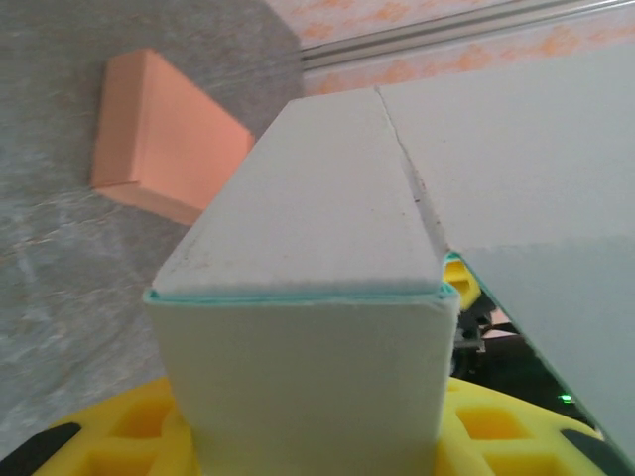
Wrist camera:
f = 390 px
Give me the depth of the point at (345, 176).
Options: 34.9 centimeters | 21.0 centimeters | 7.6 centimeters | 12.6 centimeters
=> 7.6 centimeters
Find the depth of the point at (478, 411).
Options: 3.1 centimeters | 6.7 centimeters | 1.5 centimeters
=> 6.7 centimeters
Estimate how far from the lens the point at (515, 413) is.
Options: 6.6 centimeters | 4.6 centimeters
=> 6.6 centimeters
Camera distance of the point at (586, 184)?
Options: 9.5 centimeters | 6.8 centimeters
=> 6.8 centimeters
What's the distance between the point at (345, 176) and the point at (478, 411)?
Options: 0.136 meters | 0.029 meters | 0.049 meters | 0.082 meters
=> 0.049 meters
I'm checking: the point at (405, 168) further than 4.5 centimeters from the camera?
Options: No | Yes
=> Yes
